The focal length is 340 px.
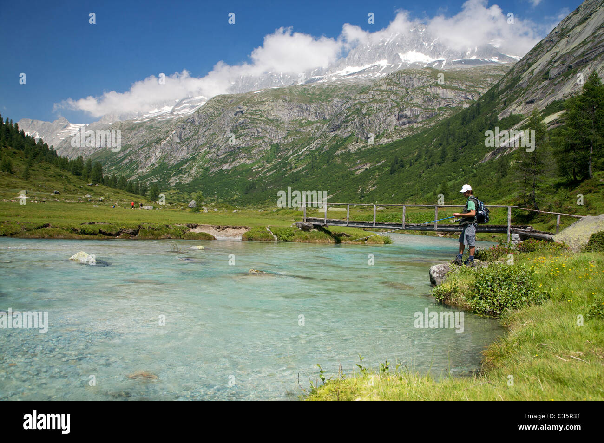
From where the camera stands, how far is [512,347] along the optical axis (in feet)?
23.7

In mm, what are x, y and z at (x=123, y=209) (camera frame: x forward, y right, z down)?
(58625, -30930, -2132)

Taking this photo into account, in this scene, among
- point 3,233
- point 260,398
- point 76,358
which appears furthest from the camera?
point 3,233

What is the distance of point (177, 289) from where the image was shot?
14422 mm

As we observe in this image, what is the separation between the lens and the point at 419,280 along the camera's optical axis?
1827cm

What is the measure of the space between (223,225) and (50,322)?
31338 millimetres

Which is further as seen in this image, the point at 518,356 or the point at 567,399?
the point at 518,356

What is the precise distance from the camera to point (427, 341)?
9.16m

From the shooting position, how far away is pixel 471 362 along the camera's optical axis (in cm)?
758

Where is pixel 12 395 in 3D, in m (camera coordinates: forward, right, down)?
(5.92, -5.05, 3.04)

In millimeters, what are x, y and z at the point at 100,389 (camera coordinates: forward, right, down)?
(6238, -3719, 3094)

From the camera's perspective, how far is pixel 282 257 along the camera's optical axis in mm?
26688

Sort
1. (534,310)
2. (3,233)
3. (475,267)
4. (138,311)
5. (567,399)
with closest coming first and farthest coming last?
(567,399), (534,310), (138,311), (475,267), (3,233)

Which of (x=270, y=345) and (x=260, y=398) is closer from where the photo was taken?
(x=260, y=398)

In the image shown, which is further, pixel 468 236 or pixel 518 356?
pixel 468 236

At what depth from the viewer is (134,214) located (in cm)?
4606

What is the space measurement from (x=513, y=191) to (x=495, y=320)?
249ft

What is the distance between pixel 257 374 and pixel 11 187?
9907cm

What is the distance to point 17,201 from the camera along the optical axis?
51.5 m

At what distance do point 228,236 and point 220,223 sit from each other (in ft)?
11.3

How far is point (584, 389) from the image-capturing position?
4344 mm

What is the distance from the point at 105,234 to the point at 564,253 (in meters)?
34.1

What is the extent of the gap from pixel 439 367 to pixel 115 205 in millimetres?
83893
